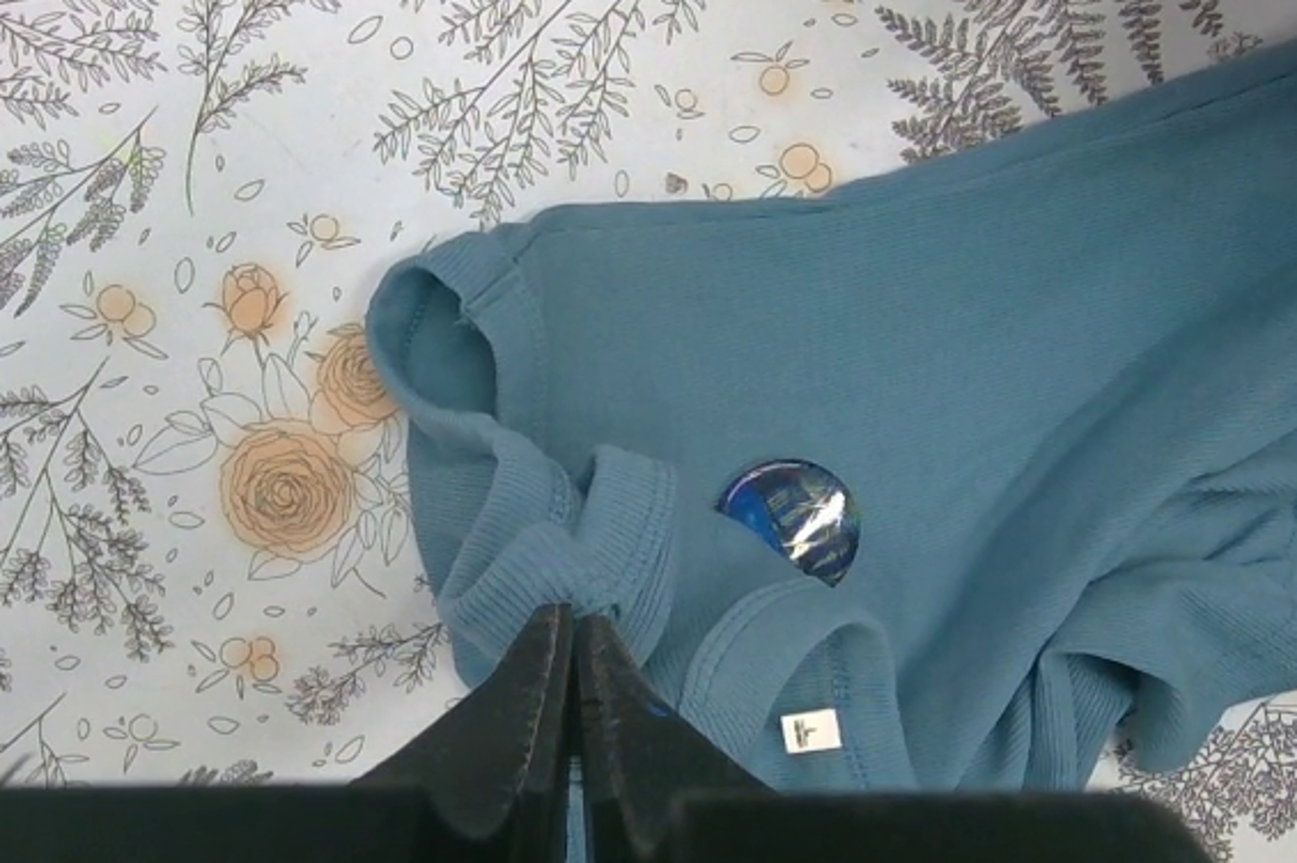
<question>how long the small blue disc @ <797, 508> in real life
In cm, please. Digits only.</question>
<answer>4.0</answer>
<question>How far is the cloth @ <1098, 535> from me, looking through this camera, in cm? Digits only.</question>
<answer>24.9</answer>
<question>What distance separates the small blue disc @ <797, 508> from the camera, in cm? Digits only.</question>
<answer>26.5</answer>
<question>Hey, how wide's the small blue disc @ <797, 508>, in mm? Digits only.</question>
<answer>28</answer>
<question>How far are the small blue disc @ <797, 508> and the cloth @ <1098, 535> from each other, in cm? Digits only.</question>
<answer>8.2</answer>
